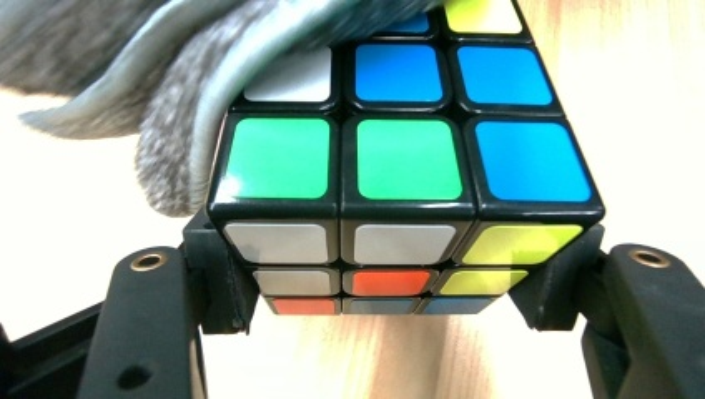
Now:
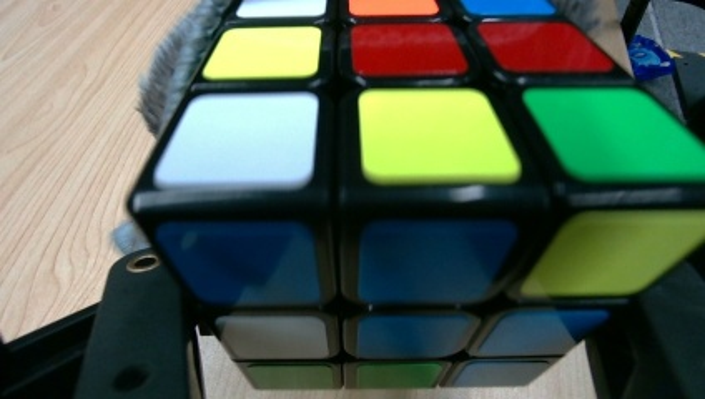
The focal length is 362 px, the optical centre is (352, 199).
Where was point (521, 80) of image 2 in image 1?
moved
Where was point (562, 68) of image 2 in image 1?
moved
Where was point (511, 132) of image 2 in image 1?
moved
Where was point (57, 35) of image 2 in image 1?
out of view
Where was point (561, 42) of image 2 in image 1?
moved
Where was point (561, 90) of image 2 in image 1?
moved
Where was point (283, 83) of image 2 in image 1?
moved
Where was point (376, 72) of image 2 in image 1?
moved
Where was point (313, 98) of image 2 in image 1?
moved
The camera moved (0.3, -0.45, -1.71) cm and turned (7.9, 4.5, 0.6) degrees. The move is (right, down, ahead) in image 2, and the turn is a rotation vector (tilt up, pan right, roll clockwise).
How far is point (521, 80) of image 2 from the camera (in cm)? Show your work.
Same point in image 1: it moved, so can't triangulate
Depth by eye ≈ 5.6 cm
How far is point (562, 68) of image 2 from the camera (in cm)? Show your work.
Same point in image 1: it moved, so can't triangulate
Depth by eye ≈ 5.8 cm
